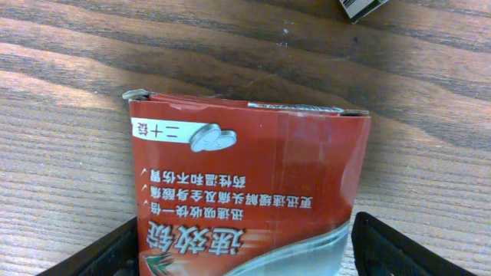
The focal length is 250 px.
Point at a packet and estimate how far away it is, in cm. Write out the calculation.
Pixel: (248, 165)
Edges: (135, 182), (357, 182)
Size in the image = 357 − 135 = 222 px
Physical size ≈ 6.4 cm
Distance = focal length × physical size / size in the image = 250 × 6.4 / 222 = 7.2 cm
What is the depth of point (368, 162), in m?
0.11
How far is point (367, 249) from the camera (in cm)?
8.7
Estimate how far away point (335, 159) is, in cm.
7.0
